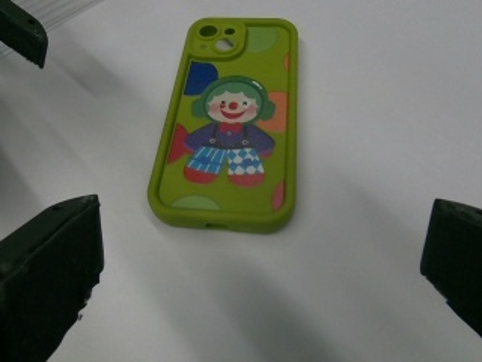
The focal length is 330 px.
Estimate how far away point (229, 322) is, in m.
0.15
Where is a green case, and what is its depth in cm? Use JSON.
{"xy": [223, 175], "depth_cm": 17.1}
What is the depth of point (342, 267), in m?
0.15
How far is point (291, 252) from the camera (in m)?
0.16
